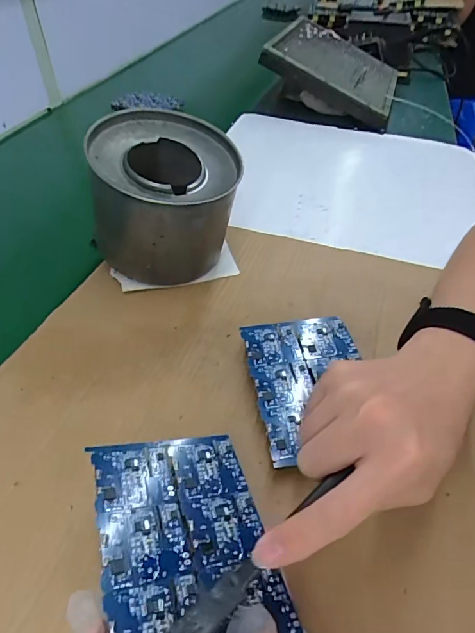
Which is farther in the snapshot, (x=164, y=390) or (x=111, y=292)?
(x=111, y=292)

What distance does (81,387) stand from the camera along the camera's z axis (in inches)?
13.57

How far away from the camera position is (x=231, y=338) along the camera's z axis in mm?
389

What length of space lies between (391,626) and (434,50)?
139.8 centimetres

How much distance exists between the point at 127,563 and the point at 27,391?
0.624ft

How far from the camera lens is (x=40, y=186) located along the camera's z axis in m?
0.819

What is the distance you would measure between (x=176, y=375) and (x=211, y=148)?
232 millimetres

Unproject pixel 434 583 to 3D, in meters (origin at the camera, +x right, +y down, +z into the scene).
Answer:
(0.121, 0.164, 0.245)

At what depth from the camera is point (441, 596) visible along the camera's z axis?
0.241 m

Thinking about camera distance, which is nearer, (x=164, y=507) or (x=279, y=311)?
(x=164, y=507)

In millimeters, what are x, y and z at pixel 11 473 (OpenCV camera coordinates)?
(-162, 113, 293)

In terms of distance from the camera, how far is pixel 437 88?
1026 millimetres

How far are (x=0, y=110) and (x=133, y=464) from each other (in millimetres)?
785

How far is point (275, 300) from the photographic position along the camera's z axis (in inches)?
16.98

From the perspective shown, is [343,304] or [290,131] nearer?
[343,304]

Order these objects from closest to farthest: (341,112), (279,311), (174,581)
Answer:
(174,581)
(279,311)
(341,112)

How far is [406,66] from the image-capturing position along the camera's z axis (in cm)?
105.2

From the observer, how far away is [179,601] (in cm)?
20.1

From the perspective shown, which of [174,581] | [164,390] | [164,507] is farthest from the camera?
[164,390]

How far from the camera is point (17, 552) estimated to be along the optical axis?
252 mm

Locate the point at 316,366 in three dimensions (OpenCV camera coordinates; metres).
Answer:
(0.066, 0.042, 0.343)

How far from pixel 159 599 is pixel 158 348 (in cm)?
20.8
